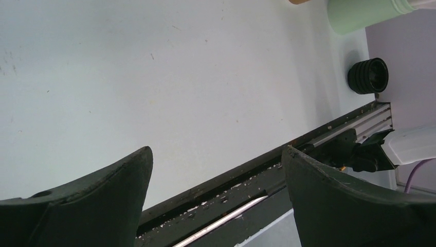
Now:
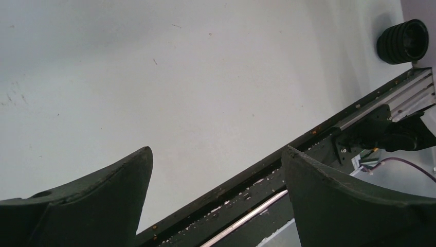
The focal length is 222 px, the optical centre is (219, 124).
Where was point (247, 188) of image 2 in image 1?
[225, 191]
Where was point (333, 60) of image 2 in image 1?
[311, 82]
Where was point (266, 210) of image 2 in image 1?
[241, 215]
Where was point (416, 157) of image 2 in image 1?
[377, 181]
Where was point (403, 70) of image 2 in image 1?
[367, 101]
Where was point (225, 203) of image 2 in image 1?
[203, 203]
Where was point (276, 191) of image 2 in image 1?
[252, 197]
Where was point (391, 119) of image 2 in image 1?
[357, 142]
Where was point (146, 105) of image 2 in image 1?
[137, 96]
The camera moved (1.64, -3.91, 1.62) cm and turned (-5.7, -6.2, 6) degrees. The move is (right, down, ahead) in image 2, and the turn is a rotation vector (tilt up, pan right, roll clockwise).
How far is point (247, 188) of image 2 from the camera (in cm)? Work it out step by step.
In image 1: (225, 191)
Lens distortion: small
With the camera's turn undone = (225, 191) rotated by (5.7, 6.2, -6) degrees = (255, 166)
Shift in y = 166 − 188 = -22 px
Pixels from centre = 166 − 124 = 42 px
Depth = (focal length × move down − pixels from centre × move ahead) ÷ shift = (222 × (-3.91) − 42 × 1.62) ÷ (-22) = (-868.02 − 68.04) ÷ (-22) = -936.06 ÷ (-22) = 42.5 cm
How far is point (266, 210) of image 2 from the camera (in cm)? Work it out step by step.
In image 1: (241, 215)
Lens distortion: small
With the camera's turn undone = (241, 215) rotated by (5.7, 6.2, -6) degrees = (273, 188)
Shift in y = 188 − 210 = -22 px
Pixels from centre = 188 − 124 = 64 px
Depth = (focal length × move down − pixels from centre × move ahead) ÷ shift = (222 × (-3.91) − 64 × 1.62) ÷ (-22) = (-868.02 − 103.68) ÷ (-22) = -971.7 ÷ (-22) = 44.2 cm
